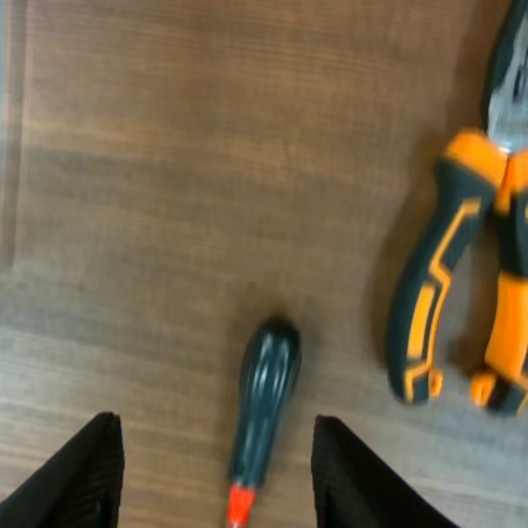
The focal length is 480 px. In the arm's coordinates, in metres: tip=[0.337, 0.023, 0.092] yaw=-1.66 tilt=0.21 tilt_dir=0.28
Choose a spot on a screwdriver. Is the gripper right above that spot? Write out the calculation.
Screwdriver: pixel (273, 351)
Going straight down, the gripper lands at: (239, 287)
Gap right in the picture ≈ 0.014 m
Gap up in the picture ≈ -0.019 m
Picture right, in the arm's axes = (cos(yaw), sin(yaw)) = (cos(-1.66), sin(-1.66)) = (-0.089, -0.996)
Picture up, in the arm's axes = (-sin(yaw), cos(yaw)) = (0.996, -0.089)
Move = gap right * picture right + gap up * picture up = 0.014 * (-0.089, -0.996) + (-0.019) * (0.996, -0.089) = (-0.020, -0.012) m
Goal = tip + move = (0.337, 0.023) + (-0.020, -0.012) = (0.317, 0.011) m
Distance to move = sqrt((-0.020)^2 + (-0.012)^2) = 0.023 m
Lined up (within 0.02 m)? 0.023 >= 0.02, so no
